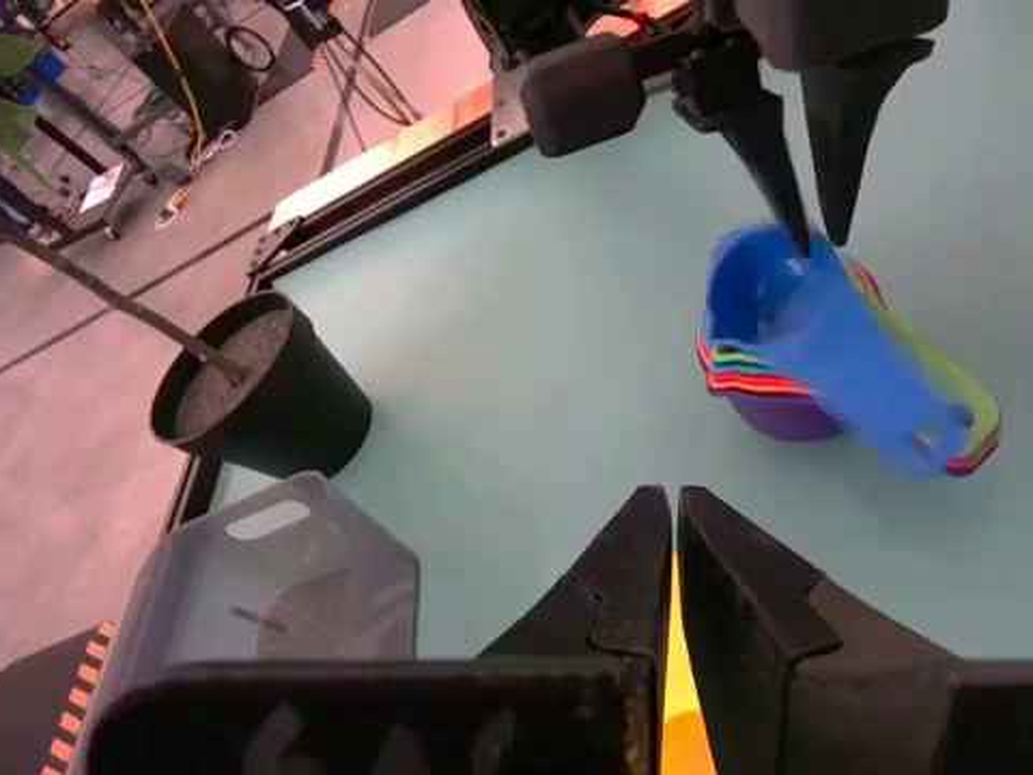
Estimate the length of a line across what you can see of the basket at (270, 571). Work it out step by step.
Actual size ≈ 16.5 cm
Edges: (123, 619), (412, 553)
Size in pixels = √((412 - 123)² + (619 - 553)²) = 296 px
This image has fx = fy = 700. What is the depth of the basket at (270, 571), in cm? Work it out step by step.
Depth = focal length × actual size / size in pixels = 700 × 16.5 / 296 = 39.0 cm
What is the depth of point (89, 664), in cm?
197.3
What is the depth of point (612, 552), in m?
0.080
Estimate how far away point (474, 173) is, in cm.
61.9
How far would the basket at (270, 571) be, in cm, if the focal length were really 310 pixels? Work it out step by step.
Depth = focal length × actual size / size in pixels = 310 × 16.5 / 296 = 17.3 cm
